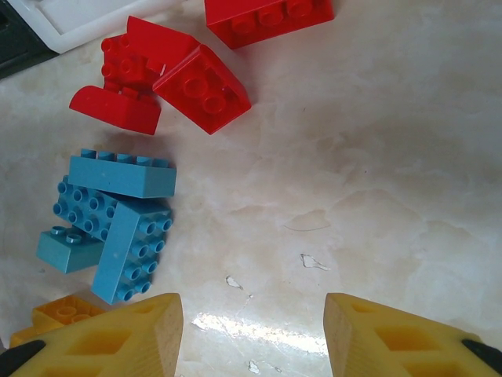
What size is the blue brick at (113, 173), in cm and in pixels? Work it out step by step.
Real size ≈ 7.0 cm
Edge pixels: (70, 167), (175, 182)
Size in the image = √((175 - 70)² + (182 - 167)²) = 106 px
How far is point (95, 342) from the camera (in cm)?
7.0
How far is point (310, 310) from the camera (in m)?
0.18
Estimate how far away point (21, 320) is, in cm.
27.3
